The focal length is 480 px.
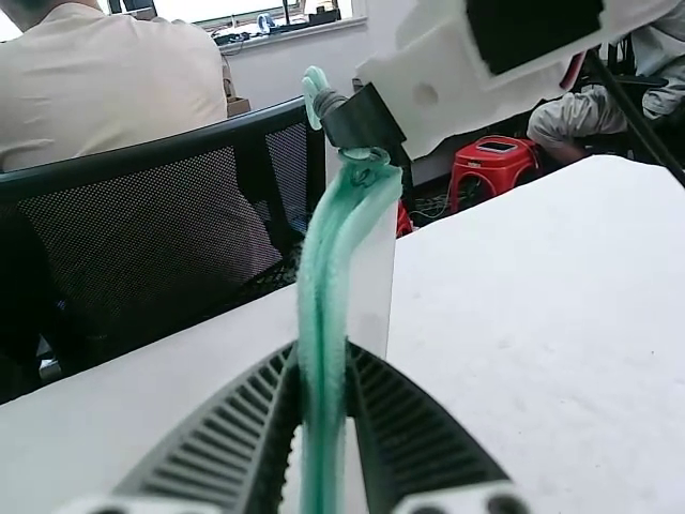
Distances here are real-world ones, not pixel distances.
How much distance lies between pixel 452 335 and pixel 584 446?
0.437 ft

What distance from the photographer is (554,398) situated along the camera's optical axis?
32.3 cm

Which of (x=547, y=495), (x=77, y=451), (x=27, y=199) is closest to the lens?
(x=547, y=495)

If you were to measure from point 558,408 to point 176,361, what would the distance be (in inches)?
13.53

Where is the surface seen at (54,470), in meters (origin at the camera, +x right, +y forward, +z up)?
(-0.234, 0.390, -0.169)

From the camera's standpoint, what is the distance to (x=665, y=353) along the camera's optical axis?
33.2 centimetres

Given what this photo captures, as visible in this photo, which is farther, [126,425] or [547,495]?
[126,425]

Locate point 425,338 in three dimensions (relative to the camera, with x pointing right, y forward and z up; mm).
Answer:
(68, 404, -65)

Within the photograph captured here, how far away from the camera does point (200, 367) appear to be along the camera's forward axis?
456 millimetres

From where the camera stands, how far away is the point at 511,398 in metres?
0.33

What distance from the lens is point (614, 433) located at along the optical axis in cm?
29.0

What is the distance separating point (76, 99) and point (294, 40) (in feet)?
6.01

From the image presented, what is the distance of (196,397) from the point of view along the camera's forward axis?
42.1cm

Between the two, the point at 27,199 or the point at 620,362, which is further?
the point at 27,199

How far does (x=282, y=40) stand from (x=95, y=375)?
2.19m

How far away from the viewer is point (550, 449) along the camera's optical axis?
29.3 cm

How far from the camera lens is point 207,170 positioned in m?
0.64

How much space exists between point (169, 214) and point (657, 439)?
584mm

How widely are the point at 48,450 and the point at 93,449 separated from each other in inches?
1.87

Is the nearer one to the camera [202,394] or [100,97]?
[202,394]

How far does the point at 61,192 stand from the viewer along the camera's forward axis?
58.2 cm

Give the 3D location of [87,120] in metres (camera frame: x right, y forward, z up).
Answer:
(-0.384, 0.727, 0.210)

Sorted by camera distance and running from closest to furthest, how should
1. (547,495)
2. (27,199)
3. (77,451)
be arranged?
(547,495) < (77,451) < (27,199)
